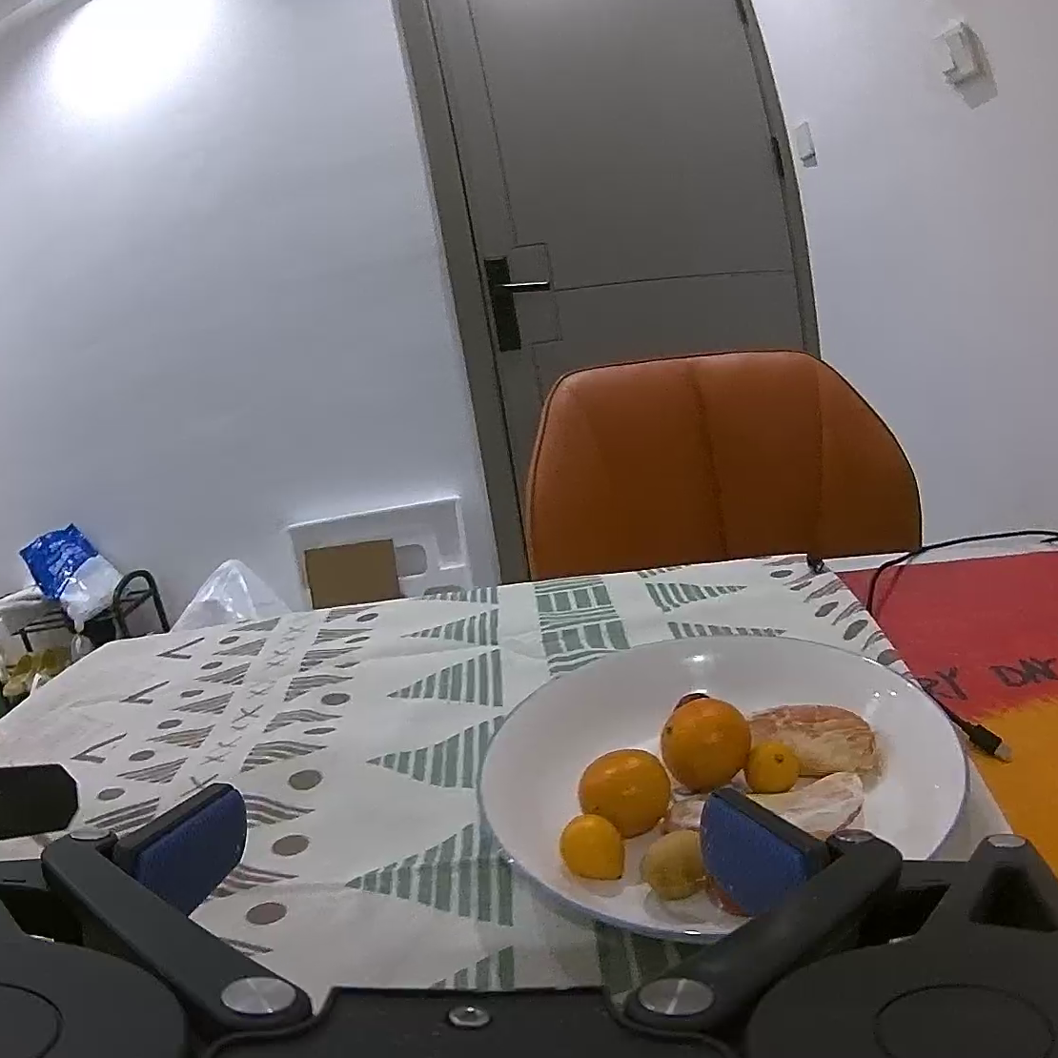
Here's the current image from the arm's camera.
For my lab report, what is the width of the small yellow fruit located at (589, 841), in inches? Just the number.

1.0

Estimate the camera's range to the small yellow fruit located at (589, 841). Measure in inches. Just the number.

10.3

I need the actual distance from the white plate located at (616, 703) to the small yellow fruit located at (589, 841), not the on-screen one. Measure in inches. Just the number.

4.2

